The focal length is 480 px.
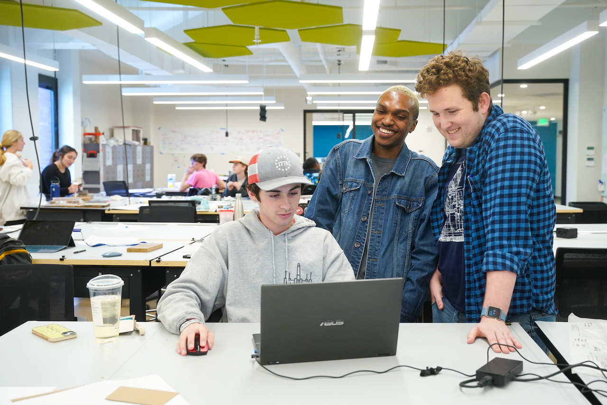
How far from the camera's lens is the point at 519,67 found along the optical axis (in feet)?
21.8

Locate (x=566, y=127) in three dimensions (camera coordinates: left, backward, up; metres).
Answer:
(-4.69, -8.54, 1.33)

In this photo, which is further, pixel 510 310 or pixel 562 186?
pixel 562 186

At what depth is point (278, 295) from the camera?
3.84ft

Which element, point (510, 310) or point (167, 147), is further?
point (167, 147)

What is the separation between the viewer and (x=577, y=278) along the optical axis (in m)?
2.21

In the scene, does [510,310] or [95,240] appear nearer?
[510,310]

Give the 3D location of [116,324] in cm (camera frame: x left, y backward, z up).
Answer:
(56, -143, -36)

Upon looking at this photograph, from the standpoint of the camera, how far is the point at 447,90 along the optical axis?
1555mm

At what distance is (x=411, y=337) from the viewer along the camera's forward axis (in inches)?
58.4

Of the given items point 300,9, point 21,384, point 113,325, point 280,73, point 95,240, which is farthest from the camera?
point 280,73

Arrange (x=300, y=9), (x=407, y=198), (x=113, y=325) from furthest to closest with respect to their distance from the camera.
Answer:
1. (x=300, y=9)
2. (x=407, y=198)
3. (x=113, y=325)

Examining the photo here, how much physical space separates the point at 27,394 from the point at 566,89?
961cm

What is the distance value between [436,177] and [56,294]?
1.69 m

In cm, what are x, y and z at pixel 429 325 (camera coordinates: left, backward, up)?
(-42, -160, -41)

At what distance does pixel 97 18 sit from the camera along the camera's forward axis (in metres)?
6.80

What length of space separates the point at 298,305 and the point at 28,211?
5.11m

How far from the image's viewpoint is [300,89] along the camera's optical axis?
41.0ft

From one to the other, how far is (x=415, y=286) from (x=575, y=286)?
0.87 meters

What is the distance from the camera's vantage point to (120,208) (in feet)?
18.2

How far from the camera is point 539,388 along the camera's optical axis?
1.15 m

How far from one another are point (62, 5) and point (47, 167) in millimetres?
2126

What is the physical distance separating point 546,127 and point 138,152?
8.73m
